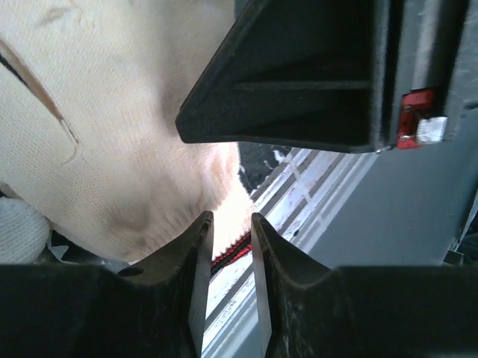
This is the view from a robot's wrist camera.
| the cream glove at (93, 153) offset left or right | Left by 5.8cm |
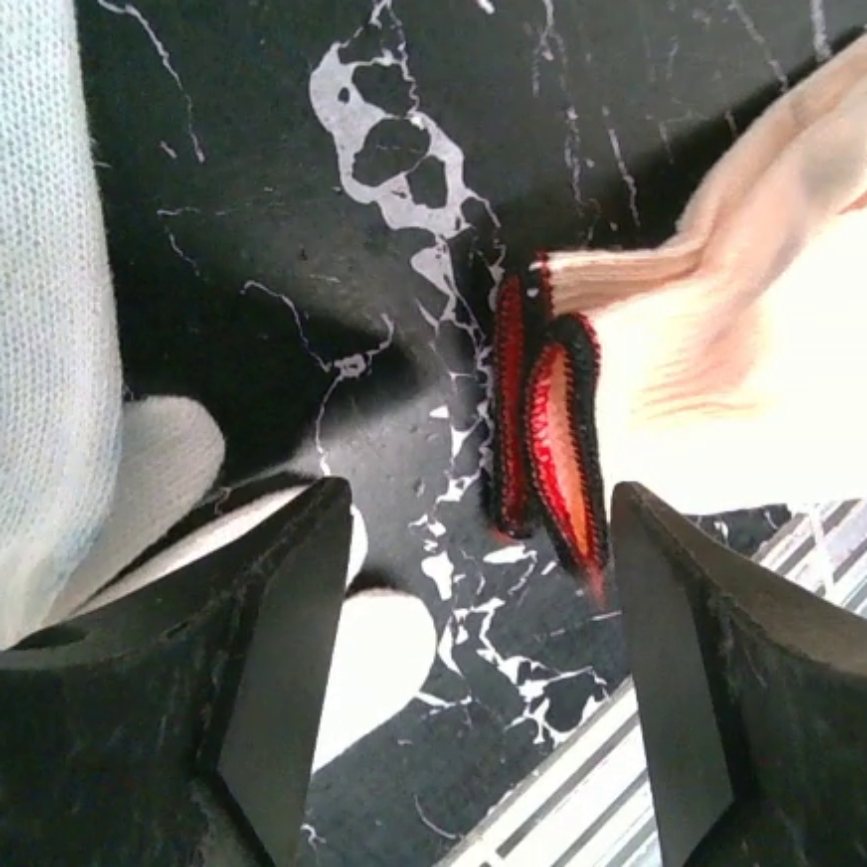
| the glove at (722, 390) offset left or right | Right by 6.2cm |
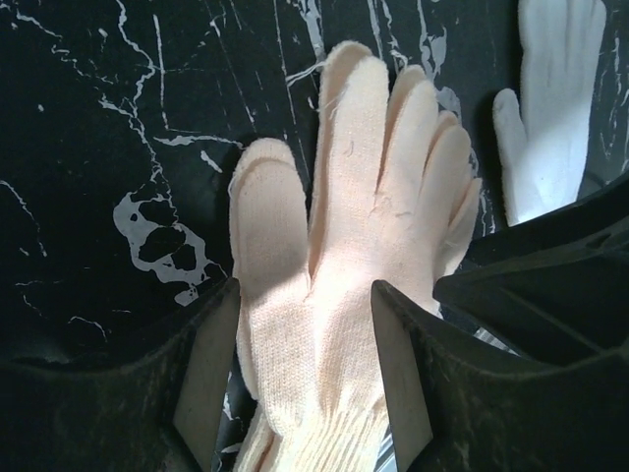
| the cream glove at (396, 196) offset left or right | Right by 4.3cm |
